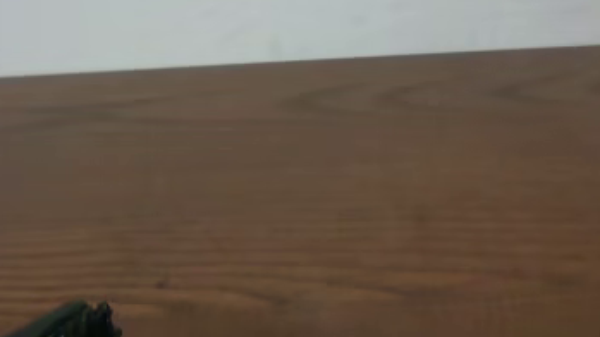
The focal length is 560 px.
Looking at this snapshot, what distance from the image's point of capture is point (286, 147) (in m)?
0.47

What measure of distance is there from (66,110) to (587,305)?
0.48 metres

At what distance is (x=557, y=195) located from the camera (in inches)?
15.01

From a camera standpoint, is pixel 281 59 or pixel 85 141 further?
pixel 281 59

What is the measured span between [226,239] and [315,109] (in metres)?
0.18

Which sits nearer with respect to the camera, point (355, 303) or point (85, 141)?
point (355, 303)

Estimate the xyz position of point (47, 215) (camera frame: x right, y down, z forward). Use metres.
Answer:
(-0.178, 0.033, 0.420)

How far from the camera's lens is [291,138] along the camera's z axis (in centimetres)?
48.1

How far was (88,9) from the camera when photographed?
59.4 cm

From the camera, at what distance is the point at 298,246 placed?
0.36 metres

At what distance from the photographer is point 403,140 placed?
462 mm

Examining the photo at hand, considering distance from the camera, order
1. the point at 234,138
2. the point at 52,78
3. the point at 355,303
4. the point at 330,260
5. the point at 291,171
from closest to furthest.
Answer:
the point at 355,303 < the point at 330,260 < the point at 291,171 < the point at 234,138 < the point at 52,78

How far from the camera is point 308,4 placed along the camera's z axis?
57.9cm

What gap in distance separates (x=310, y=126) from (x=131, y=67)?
0.810 feet

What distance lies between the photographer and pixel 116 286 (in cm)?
35.4

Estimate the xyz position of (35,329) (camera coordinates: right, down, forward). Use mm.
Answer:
(-38, 23, 86)

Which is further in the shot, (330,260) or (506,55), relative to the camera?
(506,55)

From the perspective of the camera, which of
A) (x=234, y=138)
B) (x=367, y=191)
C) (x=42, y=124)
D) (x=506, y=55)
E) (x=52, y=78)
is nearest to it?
(x=367, y=191)

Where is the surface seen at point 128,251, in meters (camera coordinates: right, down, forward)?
(-0.110, 0.053, 0.378)

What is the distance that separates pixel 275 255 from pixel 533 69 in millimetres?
355

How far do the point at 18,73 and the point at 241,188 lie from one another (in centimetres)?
36.0

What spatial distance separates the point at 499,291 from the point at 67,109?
17.22 inches

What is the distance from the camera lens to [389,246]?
1.169 feet
